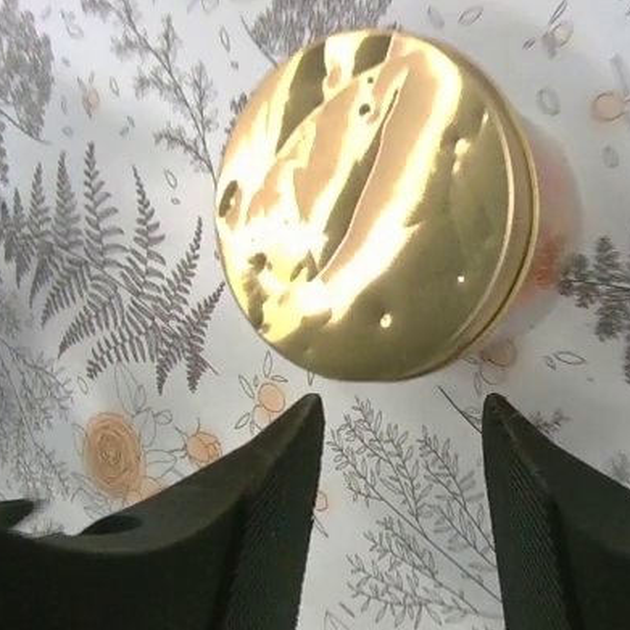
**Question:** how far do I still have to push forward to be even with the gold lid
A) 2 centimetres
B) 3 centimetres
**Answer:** B) 3 centimetres

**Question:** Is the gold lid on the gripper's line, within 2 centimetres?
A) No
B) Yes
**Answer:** A) No

